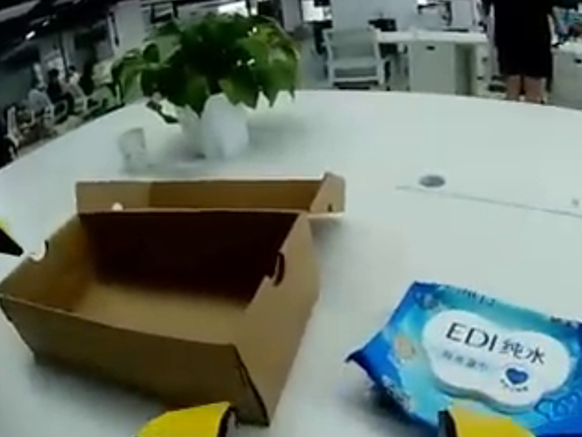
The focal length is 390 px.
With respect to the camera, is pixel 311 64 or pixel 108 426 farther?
pixel 311 64

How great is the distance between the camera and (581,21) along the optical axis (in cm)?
379.4

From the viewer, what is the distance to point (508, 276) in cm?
34.6

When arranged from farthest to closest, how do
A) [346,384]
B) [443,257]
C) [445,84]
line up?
[445,84], [443,257], [346,384]

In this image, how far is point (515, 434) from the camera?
7.4 cm

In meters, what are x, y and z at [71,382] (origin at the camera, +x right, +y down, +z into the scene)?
(-0.216, 0.153, 0.314)

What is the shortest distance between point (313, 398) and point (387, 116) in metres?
0.755

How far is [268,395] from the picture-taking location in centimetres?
24.9

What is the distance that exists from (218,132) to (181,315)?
1.601ft

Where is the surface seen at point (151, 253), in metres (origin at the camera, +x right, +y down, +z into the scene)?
(-0.157, 0.039, 0.422)

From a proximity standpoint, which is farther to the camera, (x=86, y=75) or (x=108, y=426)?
(x=86, y=75)

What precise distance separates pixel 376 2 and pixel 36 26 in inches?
199.61

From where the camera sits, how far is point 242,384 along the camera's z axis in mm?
232

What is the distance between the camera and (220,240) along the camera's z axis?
38.0 cm

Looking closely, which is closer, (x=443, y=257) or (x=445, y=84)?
(x=443, y=257)

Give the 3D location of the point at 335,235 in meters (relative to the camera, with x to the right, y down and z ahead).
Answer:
(0.053, 0.020, 0.465)

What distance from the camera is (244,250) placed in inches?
14.79

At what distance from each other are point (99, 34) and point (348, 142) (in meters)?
6.117

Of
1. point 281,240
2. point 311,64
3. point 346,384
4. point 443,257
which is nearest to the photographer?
point 346,384

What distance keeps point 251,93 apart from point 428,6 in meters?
5.334

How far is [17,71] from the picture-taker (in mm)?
4510

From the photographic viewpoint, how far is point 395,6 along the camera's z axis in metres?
4.743

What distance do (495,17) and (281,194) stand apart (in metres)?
2.502
